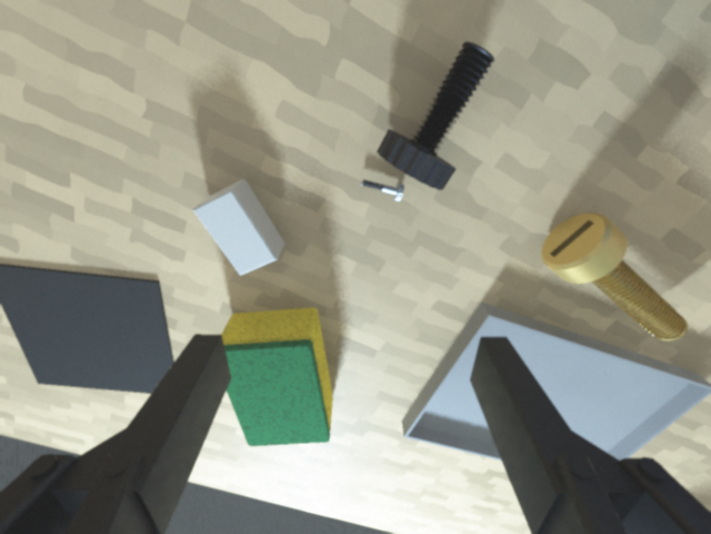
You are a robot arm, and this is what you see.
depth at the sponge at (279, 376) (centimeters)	20.9
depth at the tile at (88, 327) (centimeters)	23.7
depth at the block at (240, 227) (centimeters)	17.7
